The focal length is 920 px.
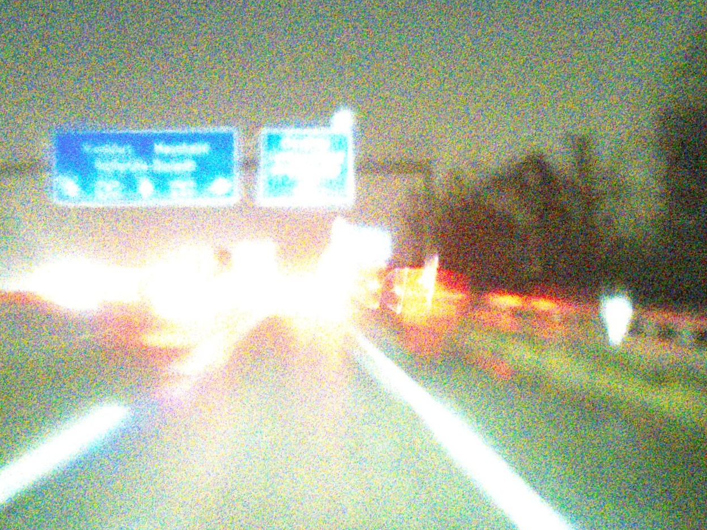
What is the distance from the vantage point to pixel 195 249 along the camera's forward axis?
4604 cm

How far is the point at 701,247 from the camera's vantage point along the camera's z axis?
63.7 feet

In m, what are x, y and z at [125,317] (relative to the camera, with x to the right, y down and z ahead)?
(-11.50, 2.54, 45.86)

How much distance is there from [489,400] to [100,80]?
123ft

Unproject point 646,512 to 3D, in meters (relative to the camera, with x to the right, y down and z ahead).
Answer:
(1.98, 1.60, 6.23)

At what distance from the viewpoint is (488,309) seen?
88.0ft

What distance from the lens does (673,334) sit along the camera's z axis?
47.5ft

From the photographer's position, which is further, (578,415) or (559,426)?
(578,415)

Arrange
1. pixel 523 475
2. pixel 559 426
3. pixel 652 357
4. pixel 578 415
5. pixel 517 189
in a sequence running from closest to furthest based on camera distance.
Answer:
pixel 523 475 < pixel 559 426 < pixel 578 415 < pixel 652 357 < pixel 517 189

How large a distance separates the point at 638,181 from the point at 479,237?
17.6 m

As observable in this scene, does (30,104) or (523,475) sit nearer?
(523,475)

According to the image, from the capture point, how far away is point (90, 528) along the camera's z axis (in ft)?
18.9

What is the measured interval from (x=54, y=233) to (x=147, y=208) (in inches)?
189

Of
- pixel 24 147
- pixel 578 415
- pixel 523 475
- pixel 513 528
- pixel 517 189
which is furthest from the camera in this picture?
pixel 24 147

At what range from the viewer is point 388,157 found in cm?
4626

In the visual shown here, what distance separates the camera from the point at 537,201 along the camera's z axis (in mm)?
37753

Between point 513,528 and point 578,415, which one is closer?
point 513,528

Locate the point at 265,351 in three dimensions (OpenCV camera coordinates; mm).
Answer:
(-4467, 4152, 46022)

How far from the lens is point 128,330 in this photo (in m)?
45.4

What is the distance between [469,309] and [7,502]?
23.0 m

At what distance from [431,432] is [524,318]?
39.8 feet

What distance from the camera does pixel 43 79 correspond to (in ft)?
146

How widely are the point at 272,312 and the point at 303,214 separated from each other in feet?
16.2
